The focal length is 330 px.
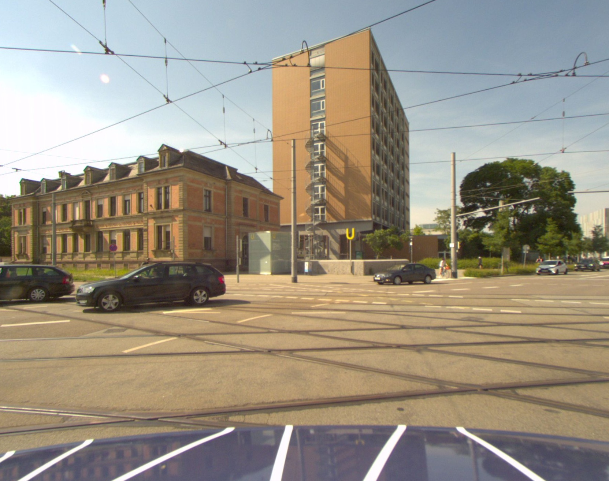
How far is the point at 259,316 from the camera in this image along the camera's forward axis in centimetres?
951

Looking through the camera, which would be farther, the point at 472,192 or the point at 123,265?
the point at 472,192

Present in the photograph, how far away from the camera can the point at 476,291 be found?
17.0 meters

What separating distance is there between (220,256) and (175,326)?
3091cm

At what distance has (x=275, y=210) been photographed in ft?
165

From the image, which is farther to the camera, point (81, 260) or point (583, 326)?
point (81, 260)

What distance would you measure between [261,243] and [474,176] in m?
52.7

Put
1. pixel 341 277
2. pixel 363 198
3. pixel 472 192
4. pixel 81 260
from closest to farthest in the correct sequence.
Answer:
pixel 341 277
pixel 81 260
pixel 363 198
pixel 472 192

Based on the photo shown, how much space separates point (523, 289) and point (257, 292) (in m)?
14.3

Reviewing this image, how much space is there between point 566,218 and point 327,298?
6107 centimetres

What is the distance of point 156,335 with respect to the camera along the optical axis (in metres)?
7.09

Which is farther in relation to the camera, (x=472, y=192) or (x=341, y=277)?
(x=472, y=192)

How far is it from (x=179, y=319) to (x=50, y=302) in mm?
7456

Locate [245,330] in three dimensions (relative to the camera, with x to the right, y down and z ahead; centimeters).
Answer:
(-142, 212, 768)

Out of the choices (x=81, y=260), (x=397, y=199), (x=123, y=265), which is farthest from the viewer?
(x=397, y=199)

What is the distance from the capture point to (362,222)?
54.6m

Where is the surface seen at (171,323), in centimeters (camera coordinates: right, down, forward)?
(-353, 219, 847)

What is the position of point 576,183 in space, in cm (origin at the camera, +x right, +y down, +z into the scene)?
(4387, -901, 5687)

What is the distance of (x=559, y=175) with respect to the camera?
57.7 m

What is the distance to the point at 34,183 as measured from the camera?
48.5 m

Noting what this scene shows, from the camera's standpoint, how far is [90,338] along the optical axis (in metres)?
6.90

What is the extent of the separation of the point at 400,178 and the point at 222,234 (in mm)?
53313

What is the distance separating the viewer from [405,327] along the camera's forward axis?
7945 mm
